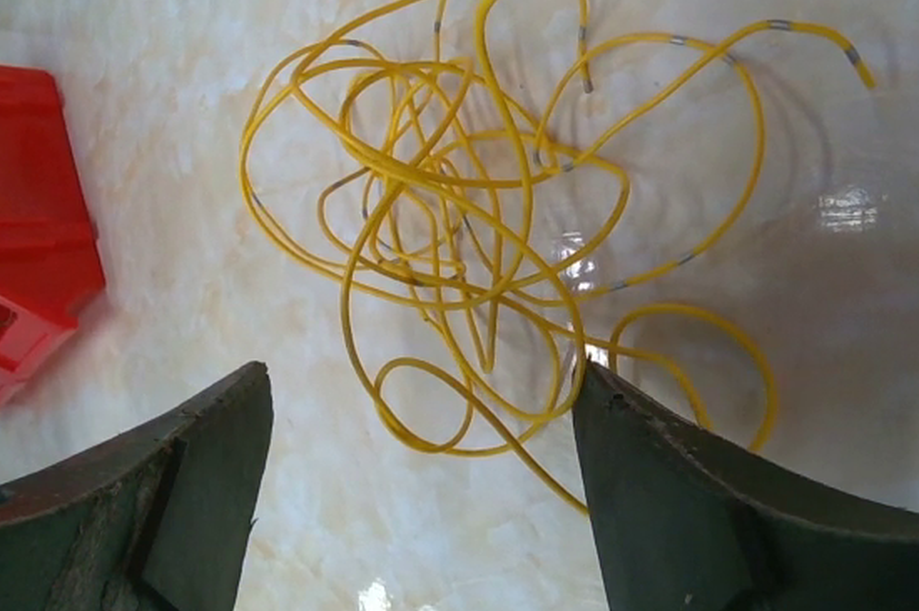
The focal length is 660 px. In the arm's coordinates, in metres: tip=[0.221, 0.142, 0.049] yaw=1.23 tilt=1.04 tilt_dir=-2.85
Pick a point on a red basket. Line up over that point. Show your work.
Red basket: at (2, 267)
Going straight down, the gripper lands at: (527, 350)
Error right in the picture: about -0.297 m
Error up in the picture: about 0.007 m
Picture right, in the arm's axes = (cos(yaw), sin(yaw)) = (cos(1.23), sin(1.23)) = (0.334, 0.942)
Picture up, in the arm's axes = (-sin(yaw), cos(yaw)) = (-0.942, 0.334)
Move = error right * picture right + error up * picture up = -0.297 * (0.334, 0.942) + 0.007 * (-0.942, 0.334) = (-0.106, -0.277) m
Target = tip + move = (0.221, 0.142) + (-0.106, -0.277) = (0.115, -0.135) m
Length of the move = sqrt((-0.106)^2 + (-0.277)^2) = 0.297 m
Lined up before the move (within 0.02 m)? 0.297 >= 0.02, so no
